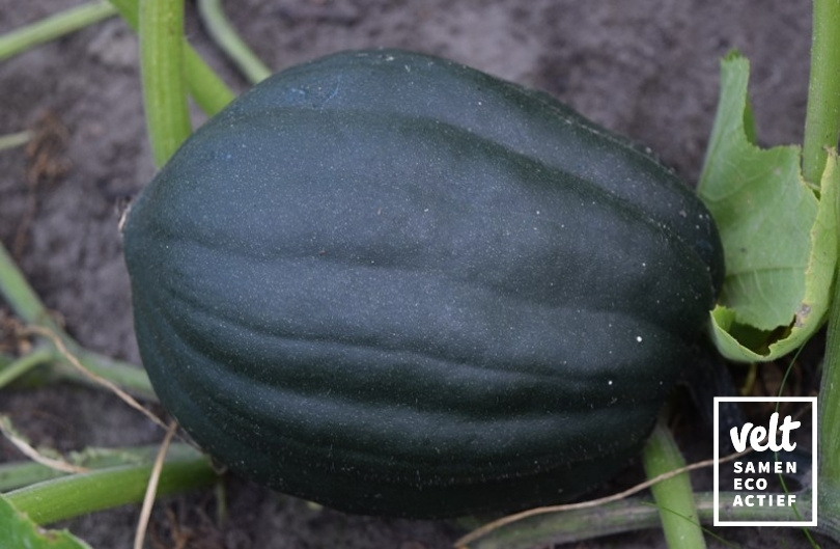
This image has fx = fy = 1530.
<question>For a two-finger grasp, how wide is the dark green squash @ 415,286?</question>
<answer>115 millimetres</answer>
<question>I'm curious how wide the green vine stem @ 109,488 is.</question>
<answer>11 millimetres</answer>
